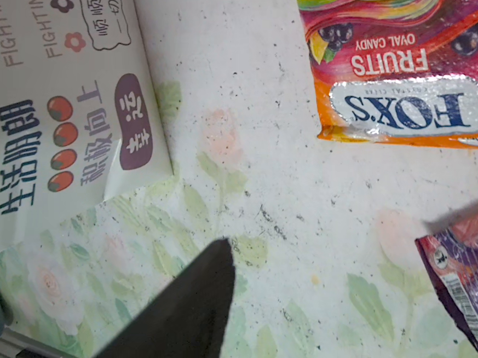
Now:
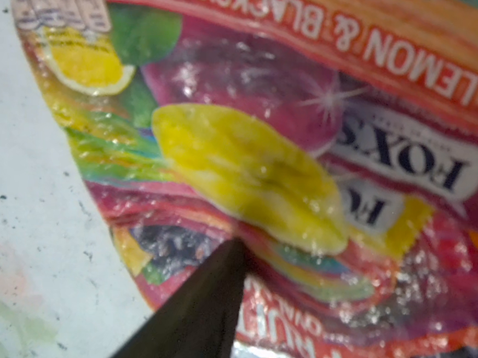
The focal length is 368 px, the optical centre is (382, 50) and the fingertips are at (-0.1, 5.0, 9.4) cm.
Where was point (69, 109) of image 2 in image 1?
out of view
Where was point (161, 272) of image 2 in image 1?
[332, 51]
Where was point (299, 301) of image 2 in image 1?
[403, 27]
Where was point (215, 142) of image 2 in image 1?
out of view
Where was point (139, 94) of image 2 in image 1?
out of view
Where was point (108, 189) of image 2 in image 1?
[310, 12]
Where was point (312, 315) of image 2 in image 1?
[410, 32]
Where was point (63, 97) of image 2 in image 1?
out of view
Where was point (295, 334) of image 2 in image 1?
[399, 54]
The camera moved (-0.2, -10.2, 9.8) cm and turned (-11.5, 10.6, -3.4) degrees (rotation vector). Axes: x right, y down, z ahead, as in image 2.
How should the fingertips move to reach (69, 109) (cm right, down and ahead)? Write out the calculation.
In image 1: out of view, so can't triangulate
Depth by eye ~ 8.9 cm
Right of the camera = (x - centre x) * depth / focal length = (69 - 382) * 8.9 / 368 = -7.6 cm
Down from the camera = (y - centre y) * depth / focal length = (109 - 50) * 8.9 / 368 = 1.4 cm
From the fingertips = (right, down, depth) - fingertips = (-7.6, 1.4, 8.9) - (-0.1, 5.0, 9.4) = (-7.5, -3.6, -0.5) cm
Between the fingers? no
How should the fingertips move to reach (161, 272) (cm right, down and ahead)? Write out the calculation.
In image 1: (332, 51)
Lens distortion: small
With the camera's turn undone = (332, 51) rotated by (11.5, -10.6, 3.4) degrees = (260, -31)
Parallax in y = -31 - 272 = -303 px
Pixels from centre = -31 - 50 = -81 px
Depth = (focal length * move down - pixels from centre * move ahead) / parallax = (368 * (-10.2) - (-81) * 9.8) / (-303) = (-3753.6 - (-793.8)) / (-303) = -2959.8 / (-303) = 9.8 cm
Right of the camera ~ -5.9 cm
Down from the camera ~ 5.5 cm
From the fingertips = (right, down, depth) - fingertips = (-5.9, 5.5, 9.8) - (-0.1, 5.0, 9.4) = (-5.8, 0.5, 0.4) cm
Between the fingers? no
